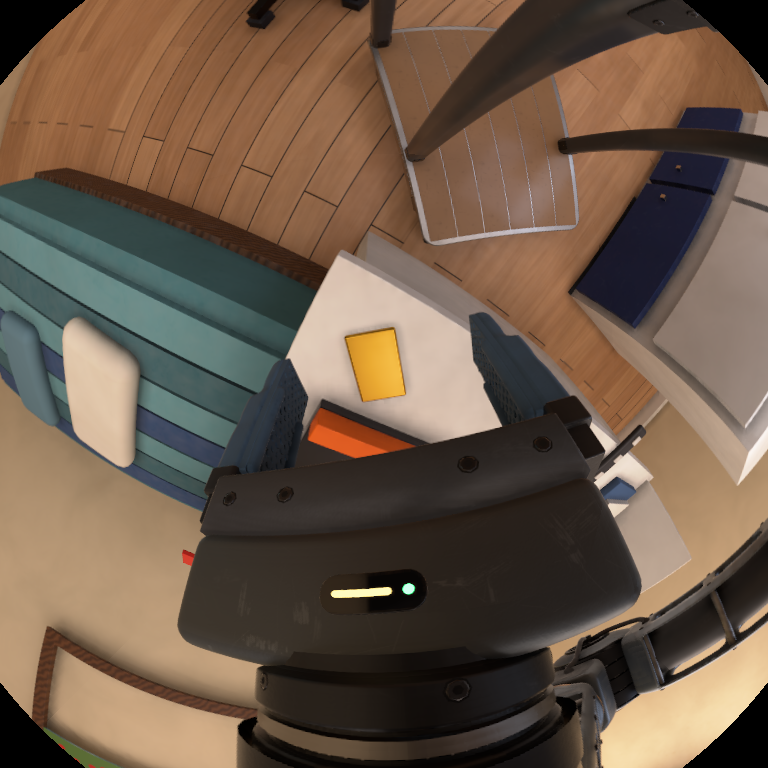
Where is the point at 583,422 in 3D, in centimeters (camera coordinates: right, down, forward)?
(5.7, 1.1, 6.9)

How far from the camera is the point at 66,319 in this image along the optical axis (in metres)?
0.439

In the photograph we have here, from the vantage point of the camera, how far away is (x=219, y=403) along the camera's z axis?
24.33 inches

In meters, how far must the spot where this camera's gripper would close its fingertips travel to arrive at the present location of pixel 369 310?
0.152

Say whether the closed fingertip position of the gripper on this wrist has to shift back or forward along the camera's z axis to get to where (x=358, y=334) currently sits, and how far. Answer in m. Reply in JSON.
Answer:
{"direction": "forward", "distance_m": 0.148}

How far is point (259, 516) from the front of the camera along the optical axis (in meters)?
0.060

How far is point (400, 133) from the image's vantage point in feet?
2.011

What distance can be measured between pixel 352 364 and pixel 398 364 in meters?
0.051

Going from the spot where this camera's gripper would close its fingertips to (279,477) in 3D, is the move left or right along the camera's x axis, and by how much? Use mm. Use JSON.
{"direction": "left", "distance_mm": 26}

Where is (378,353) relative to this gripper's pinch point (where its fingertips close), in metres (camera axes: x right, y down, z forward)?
(-0.005, -0.019, 0.161)

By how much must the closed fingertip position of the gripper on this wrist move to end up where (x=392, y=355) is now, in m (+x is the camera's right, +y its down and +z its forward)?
(0.010, -0.017, 0.163)

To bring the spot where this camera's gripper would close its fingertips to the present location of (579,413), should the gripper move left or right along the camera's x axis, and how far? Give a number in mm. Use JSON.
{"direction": "right", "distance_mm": 56}

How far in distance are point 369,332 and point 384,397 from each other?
0.086 metres

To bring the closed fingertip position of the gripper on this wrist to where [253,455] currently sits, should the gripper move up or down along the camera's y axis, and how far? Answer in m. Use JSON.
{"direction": "down", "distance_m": 0.039}

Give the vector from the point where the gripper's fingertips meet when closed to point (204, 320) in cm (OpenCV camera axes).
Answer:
(-36.4, -11.5, 35.7)

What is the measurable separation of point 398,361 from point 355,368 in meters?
0.048

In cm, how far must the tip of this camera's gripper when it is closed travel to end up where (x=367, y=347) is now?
15.9

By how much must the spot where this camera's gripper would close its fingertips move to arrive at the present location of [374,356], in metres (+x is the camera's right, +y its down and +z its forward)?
(-0.010, -0.016, 0.163)

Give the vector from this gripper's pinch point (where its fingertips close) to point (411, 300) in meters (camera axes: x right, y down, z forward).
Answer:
(0.028, -0.071, 0.134)

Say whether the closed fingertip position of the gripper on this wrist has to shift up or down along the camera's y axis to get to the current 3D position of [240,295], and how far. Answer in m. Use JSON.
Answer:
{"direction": "up", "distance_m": 0.170}
